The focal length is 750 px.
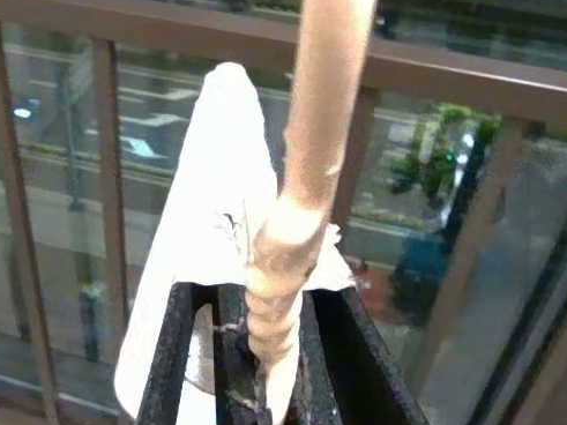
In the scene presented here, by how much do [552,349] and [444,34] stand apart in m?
0.367

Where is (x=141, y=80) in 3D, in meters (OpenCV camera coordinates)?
(-0.145, -0.131, 0.755)

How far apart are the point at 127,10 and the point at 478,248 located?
16.38 inches

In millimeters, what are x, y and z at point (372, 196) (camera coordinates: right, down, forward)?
(86, -14, 790)

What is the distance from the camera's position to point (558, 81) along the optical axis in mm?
593

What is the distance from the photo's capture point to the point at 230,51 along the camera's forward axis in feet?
2.037

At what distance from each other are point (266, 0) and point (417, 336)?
434 mm

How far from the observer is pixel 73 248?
3.135 ft

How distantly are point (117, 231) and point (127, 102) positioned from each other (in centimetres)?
18.9

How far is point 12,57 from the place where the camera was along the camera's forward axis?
2.538 feet

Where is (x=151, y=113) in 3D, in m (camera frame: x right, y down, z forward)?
(-0.140, -0.101, 0.781)

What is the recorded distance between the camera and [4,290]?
41.51 inches

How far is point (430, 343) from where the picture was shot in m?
0.893

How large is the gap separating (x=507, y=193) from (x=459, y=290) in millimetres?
132

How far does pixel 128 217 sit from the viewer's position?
0.892 metres

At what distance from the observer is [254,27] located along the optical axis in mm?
618

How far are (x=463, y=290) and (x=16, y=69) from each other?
531 mm

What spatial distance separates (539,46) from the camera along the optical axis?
668mm
